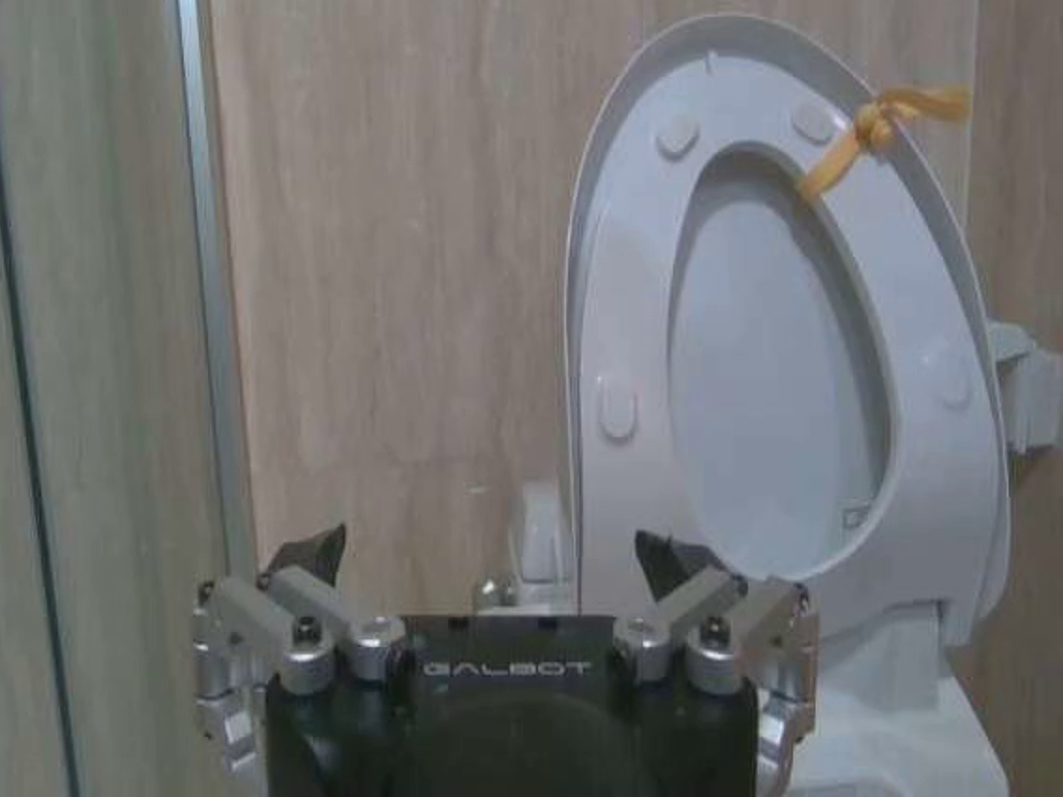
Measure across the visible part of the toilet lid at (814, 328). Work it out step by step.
True span ≈ 37.0 cm
Edges: (566, 336), (984, 323)
Apparent span = √((984 − 566)² + (336 − 323)²) = 418 px
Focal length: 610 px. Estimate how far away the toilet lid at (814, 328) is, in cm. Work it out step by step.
Depth = focal length × true span ÷ apparent span = 610 × 37.0 ÷ 418 = 54.0 cm
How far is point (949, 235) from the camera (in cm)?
54.4
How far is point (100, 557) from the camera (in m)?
0.78
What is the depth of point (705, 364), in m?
0.60
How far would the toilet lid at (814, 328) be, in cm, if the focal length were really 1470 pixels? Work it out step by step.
Depth = focal length × true span ÷ apparent span = 1470 × 37.0 ÷ 418 = 130.1 cm
